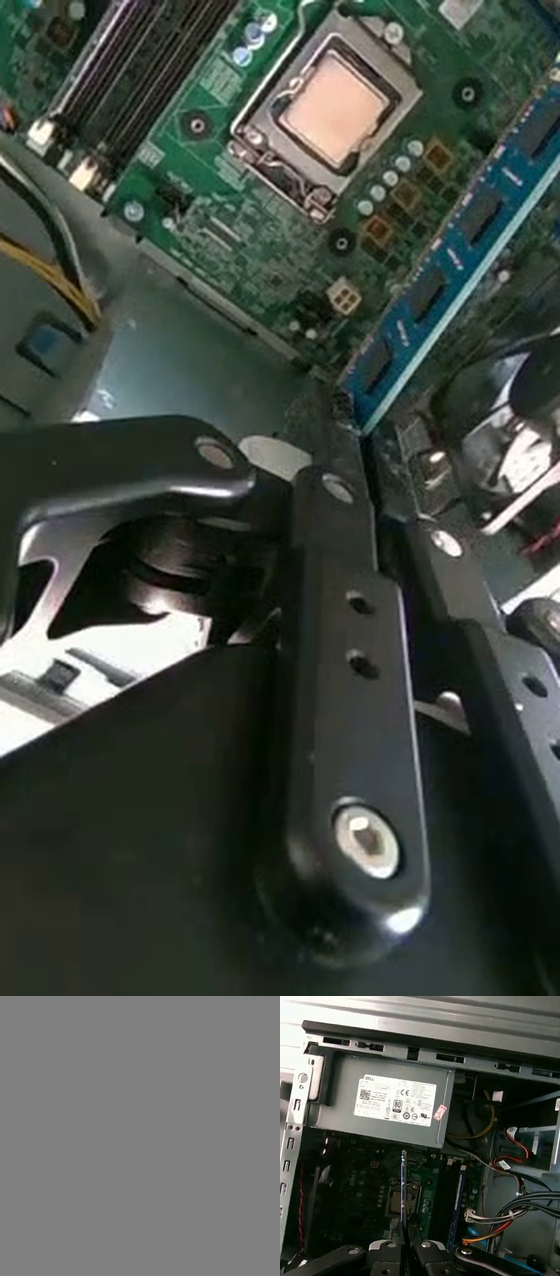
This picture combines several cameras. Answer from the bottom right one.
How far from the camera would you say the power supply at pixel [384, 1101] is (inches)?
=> Approximately 9.2 inches.
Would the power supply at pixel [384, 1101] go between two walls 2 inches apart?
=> No.
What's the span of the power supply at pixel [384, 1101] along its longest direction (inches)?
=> Approximately 4.9 inches.
